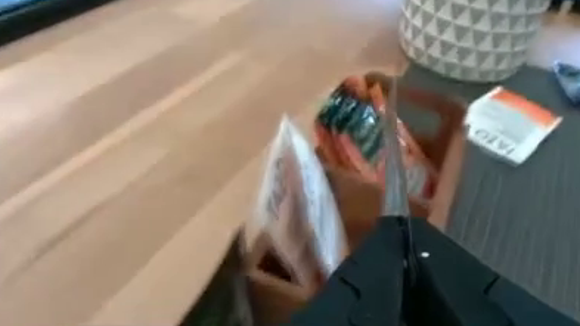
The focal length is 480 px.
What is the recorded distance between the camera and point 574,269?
279 mm

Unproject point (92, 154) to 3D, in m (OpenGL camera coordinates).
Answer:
(-0.128, 0.006, -0.328)

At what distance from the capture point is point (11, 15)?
1.401 ft

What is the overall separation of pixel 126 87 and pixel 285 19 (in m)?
0.193

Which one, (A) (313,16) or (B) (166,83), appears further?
(A) (313,16)

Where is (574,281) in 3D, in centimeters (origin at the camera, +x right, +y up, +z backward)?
(17.3, -7.2, -27.2)

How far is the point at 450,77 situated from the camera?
0.436 metres

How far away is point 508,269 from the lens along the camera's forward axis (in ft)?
0.910

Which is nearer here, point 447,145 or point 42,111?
point 447,145

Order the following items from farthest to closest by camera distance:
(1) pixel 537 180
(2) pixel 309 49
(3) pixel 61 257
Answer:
(2) pixel 309 49, (1) pixel 537 180, (3) pixel 61 257

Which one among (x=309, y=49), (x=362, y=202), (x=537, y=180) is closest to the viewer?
(x=362, y=202)

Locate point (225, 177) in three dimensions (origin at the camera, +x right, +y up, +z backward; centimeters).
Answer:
(-4.1, -1.0, -32.0)

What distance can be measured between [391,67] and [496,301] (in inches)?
15.94

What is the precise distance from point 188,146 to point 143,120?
0.147ft

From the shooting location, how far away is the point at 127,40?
0.443 meters

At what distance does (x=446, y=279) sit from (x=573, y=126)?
39.0 cm

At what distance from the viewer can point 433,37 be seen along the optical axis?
422mm

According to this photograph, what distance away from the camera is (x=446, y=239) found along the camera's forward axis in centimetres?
9.0

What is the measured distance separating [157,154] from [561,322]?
0.991 ft

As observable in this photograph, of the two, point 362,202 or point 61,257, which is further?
point 61,257

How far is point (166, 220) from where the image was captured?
29.0 centimetres

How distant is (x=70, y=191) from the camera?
302mm

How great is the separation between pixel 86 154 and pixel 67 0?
22.1cm
